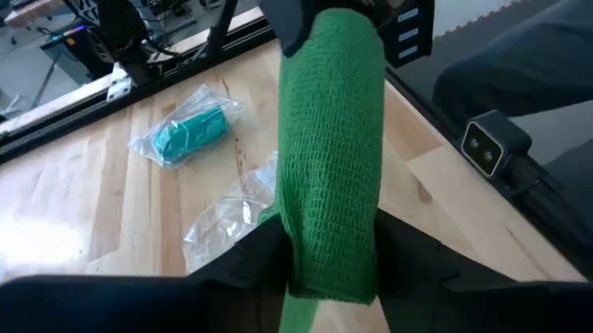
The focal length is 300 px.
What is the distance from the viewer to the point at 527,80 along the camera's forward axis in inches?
20.60

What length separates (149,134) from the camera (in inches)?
19.54

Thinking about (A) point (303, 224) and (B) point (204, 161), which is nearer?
(A) point (303, 224)

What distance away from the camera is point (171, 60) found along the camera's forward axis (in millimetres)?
590

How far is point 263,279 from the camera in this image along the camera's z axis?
0.060 metres

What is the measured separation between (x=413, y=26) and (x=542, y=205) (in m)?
0.498

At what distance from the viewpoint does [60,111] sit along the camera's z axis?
1.999 feet

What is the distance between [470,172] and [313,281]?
0.275 meters

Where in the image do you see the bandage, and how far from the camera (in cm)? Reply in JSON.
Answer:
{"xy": [331, 166], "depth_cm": 9.1}

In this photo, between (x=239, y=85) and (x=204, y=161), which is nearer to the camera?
(x=204, y=161)

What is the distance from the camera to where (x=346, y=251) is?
83 millimetres

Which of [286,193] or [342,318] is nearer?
[286,193]

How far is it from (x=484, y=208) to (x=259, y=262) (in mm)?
274

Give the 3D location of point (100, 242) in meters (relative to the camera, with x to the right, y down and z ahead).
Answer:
(-0.253, 0.094, 0.380)

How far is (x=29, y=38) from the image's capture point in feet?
11.324

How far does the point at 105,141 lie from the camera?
0.525 metres

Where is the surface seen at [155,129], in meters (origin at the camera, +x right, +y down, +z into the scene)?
(-0.239, -0.065, 0.499)

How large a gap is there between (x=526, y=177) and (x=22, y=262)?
1.941ft
